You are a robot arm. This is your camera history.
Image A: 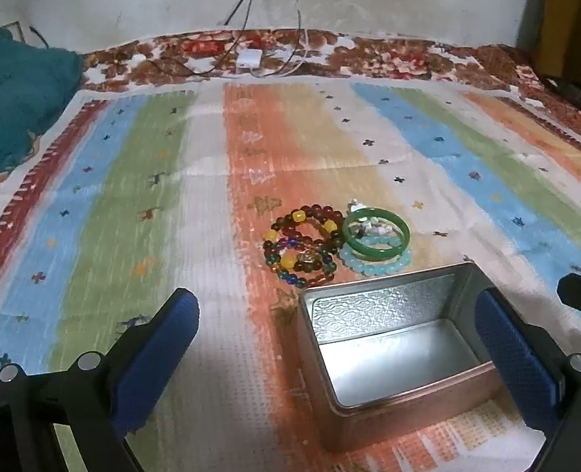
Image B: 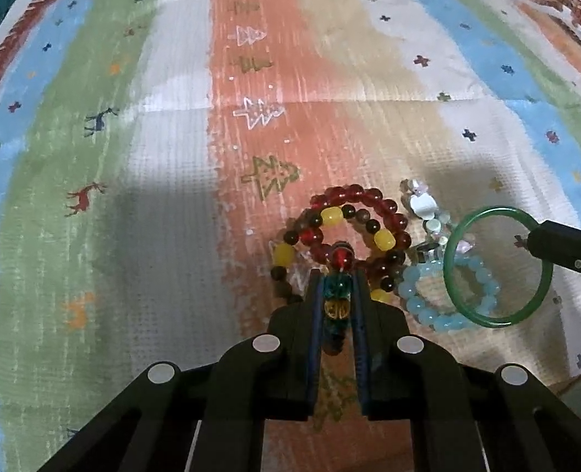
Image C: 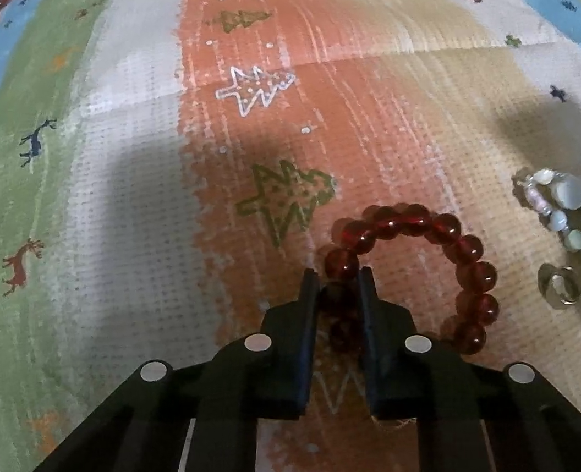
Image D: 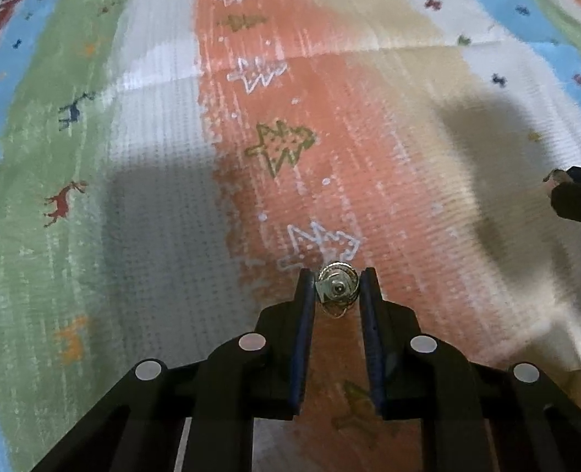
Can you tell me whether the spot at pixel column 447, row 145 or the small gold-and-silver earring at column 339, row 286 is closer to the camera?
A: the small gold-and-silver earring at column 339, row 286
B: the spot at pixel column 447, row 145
A
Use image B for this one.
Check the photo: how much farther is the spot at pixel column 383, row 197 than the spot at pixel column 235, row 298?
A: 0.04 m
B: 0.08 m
A
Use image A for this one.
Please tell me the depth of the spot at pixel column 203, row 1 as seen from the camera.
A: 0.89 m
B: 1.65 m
A
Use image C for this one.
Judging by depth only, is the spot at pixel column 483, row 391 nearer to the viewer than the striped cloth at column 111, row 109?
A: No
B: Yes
B
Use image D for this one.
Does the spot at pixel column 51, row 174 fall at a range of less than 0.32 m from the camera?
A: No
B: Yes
B
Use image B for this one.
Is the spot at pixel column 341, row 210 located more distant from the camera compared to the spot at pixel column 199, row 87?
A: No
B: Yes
A
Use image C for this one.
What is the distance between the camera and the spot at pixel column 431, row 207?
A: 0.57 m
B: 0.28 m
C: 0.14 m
C
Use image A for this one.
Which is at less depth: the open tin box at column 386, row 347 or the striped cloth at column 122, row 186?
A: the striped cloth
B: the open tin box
B
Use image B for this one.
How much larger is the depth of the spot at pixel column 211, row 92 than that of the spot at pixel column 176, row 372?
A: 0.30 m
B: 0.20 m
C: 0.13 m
B
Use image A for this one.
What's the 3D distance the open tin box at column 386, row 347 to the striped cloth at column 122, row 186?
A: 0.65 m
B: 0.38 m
B
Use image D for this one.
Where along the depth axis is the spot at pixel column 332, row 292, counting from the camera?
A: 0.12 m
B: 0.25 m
A
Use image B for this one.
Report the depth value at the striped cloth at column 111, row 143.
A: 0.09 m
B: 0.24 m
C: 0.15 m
B
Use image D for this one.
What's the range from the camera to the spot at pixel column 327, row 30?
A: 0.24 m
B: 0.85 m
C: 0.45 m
A
